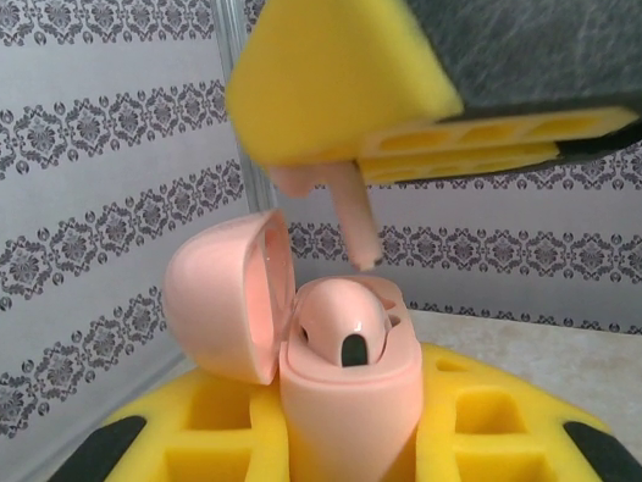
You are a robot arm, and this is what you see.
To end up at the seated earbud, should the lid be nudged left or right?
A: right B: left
A

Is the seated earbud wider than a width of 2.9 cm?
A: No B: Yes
A

